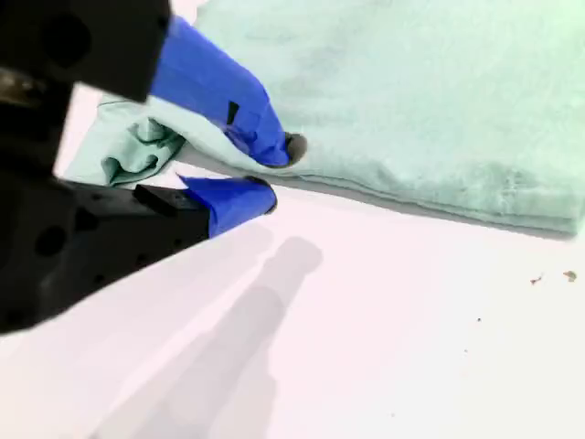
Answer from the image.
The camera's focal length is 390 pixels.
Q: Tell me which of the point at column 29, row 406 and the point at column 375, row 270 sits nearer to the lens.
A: the point at column 375, row 270
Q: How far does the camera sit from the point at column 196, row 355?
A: 0.13 meters
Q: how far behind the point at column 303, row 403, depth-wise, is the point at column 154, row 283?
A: 0.06 meters
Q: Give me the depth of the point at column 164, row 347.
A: 0.14 meters
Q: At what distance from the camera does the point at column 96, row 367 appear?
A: 0.15 meters
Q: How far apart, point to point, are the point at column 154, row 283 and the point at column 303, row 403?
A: 0.09 meters
